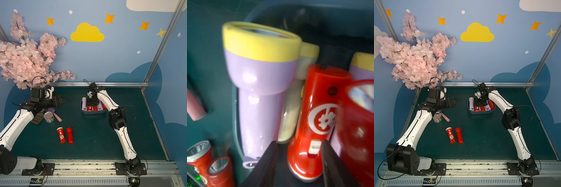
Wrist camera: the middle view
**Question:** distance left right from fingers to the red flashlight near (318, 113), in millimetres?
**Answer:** About 14 mm right.

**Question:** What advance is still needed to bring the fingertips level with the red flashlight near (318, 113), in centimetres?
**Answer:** Looks like 0.8 cm.

